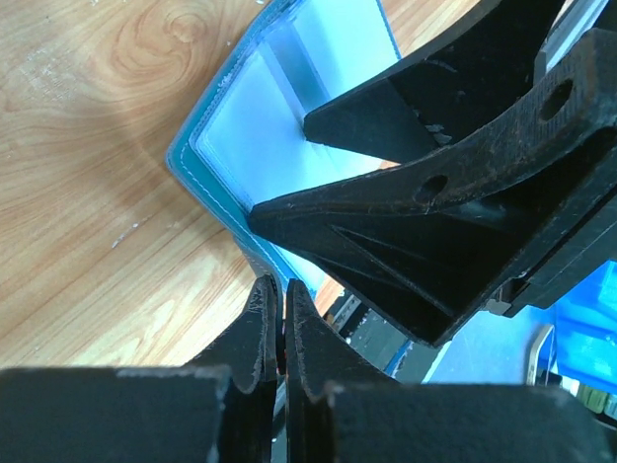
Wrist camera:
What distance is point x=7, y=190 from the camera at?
About 5 in.

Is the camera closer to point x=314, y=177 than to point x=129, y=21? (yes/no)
No.

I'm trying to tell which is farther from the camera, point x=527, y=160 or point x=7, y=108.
Point x=7, y=108.

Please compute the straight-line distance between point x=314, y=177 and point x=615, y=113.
About 5 in.

